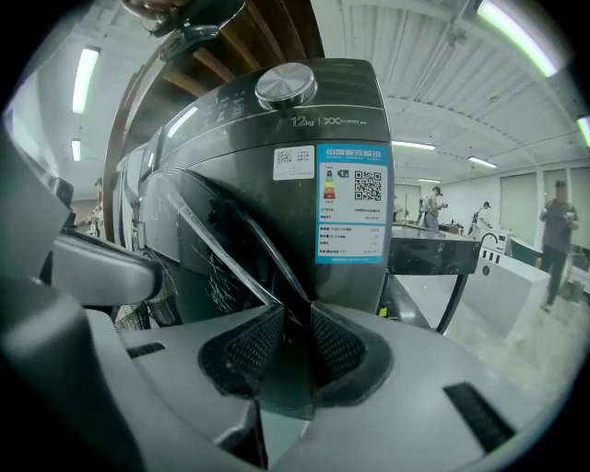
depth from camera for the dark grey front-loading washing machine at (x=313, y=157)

approx. 4.6 in

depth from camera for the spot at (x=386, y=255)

approx. 4.6 in

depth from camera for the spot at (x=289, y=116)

approx. 4.6 in

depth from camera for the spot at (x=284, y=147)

approx. 4.8 in

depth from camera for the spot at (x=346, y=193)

approx. 4.6 in

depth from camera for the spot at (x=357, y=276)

approx. 4.9 in

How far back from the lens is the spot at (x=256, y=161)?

approx. 5.1 in

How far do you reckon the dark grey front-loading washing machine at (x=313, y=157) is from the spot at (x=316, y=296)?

approx. 5.4 in

